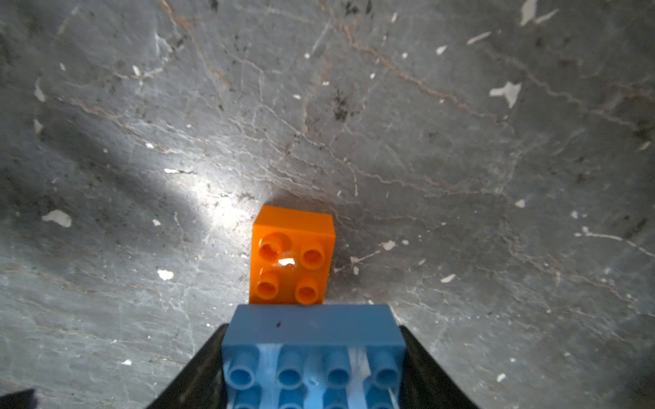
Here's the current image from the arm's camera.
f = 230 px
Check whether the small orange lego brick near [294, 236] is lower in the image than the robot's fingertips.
no
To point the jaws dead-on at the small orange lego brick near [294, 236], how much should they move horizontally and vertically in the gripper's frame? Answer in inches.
left 0.4in / up 1.5in
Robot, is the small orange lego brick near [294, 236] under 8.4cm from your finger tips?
yes
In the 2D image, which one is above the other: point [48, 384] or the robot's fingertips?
the robot's fingertips
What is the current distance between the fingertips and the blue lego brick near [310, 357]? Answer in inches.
0.7in
